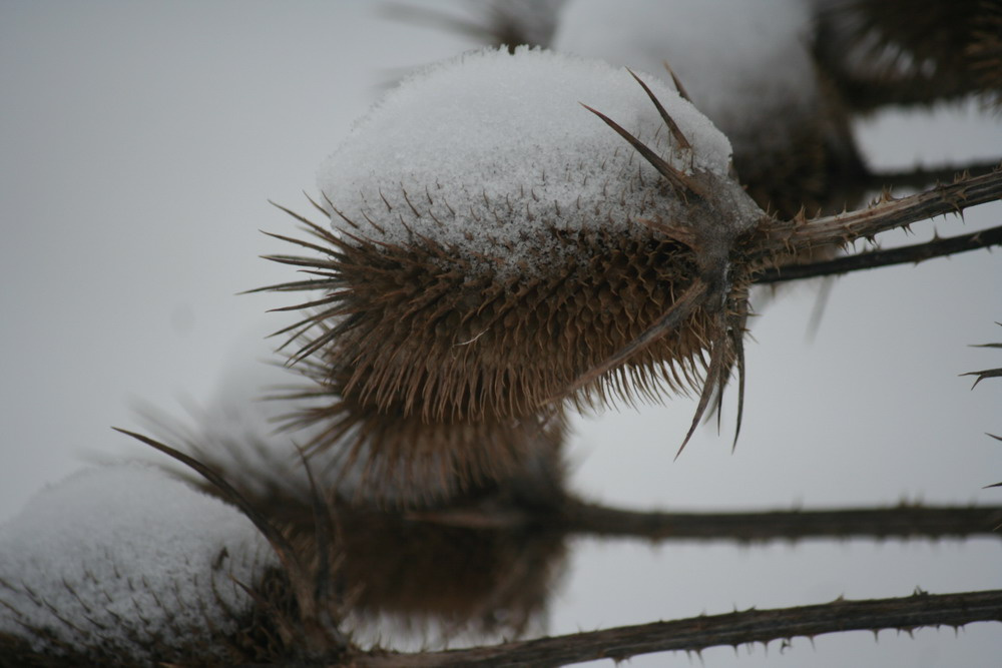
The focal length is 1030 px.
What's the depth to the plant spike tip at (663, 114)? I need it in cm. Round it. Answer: approximately 13 cm
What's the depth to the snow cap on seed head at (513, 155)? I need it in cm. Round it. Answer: approximately 13 cm
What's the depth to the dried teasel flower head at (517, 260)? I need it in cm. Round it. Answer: approximately 13 cm
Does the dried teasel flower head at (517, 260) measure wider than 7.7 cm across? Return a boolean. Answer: false
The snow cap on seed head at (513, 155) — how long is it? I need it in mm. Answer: approximately 52 mm
